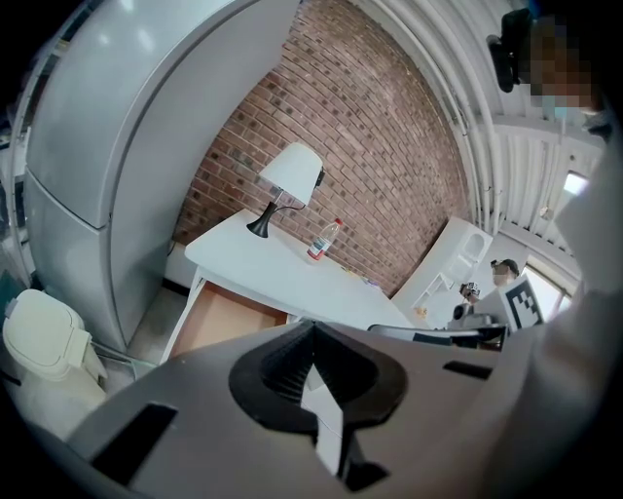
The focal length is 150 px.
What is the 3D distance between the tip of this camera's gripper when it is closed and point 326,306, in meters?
0.335

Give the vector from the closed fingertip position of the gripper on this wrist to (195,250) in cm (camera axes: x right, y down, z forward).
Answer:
(-25.0, -4.6, 14.9)

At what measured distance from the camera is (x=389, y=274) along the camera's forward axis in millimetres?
1484

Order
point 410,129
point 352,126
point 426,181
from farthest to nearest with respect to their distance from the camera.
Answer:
point 426,181
point 410,129
point 352,126

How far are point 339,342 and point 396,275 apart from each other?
1.770 meters

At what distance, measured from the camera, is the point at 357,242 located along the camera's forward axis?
115.1 cm

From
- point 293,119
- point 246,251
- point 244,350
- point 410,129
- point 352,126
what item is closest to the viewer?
point 244,350

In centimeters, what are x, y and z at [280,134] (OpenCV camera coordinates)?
(-17.0, -61.5, 68.2)

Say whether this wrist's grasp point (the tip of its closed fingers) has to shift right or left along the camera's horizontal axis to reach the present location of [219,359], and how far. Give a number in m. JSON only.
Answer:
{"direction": "left", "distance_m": 0.049}

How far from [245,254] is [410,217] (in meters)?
1.429

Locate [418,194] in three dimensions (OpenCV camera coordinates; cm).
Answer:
(97.8, -48.8, 114.4)

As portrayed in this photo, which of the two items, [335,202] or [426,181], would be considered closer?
[335,202]

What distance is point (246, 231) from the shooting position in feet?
1.733

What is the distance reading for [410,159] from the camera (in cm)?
97.1

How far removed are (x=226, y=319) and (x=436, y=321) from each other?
209.0cm

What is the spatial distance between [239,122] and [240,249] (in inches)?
27.96

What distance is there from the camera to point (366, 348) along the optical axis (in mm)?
64

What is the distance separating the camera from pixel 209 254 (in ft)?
0.937

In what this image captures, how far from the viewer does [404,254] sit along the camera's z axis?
143.0cm

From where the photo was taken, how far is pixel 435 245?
4.710 ft

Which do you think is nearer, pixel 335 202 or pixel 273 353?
pixel 273 353

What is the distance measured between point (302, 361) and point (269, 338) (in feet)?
0.115

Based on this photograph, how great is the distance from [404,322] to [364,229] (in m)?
0.723

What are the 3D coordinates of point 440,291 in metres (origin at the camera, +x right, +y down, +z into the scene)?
(1.670, 0.582, 1.512)

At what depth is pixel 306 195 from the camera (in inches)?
20.34

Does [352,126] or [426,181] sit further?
[426,181]

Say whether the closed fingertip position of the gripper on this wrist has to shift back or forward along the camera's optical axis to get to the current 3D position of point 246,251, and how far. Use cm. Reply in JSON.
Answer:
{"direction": "forward", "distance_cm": 29.6}
